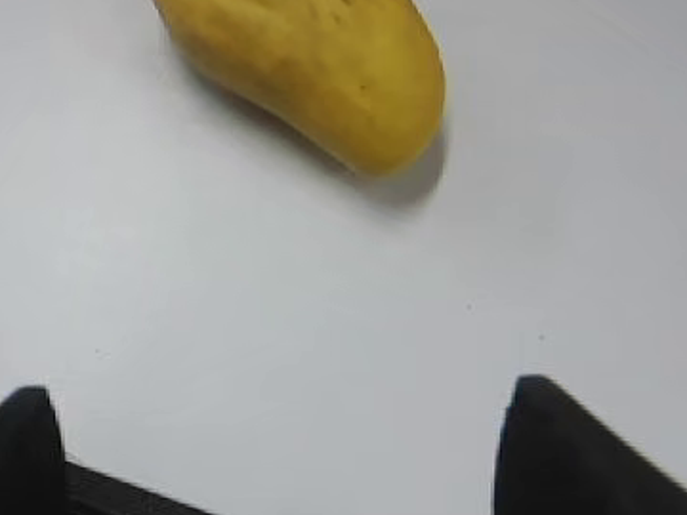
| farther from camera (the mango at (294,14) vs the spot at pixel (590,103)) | spot at pixel (590,103) |
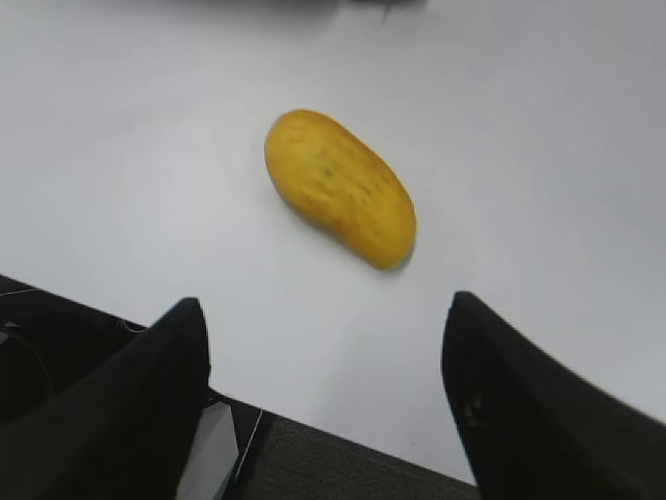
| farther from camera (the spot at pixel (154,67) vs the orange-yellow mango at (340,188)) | spot at pixel (154,67) |
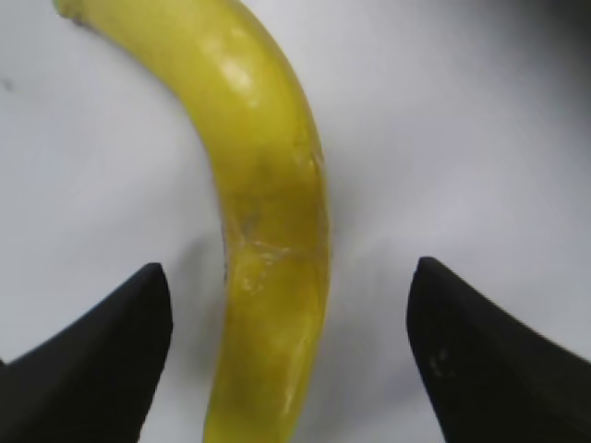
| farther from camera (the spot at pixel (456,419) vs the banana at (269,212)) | banana at (269,212) |
